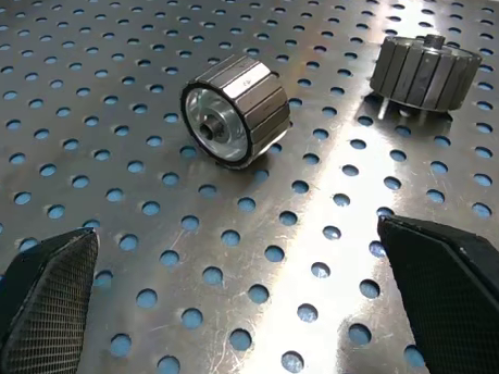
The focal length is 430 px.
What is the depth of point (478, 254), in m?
0.07
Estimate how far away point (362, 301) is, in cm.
14.0
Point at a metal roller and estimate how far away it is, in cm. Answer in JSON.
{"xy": [235, 109], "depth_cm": 15.8}
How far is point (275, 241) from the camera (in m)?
0.16
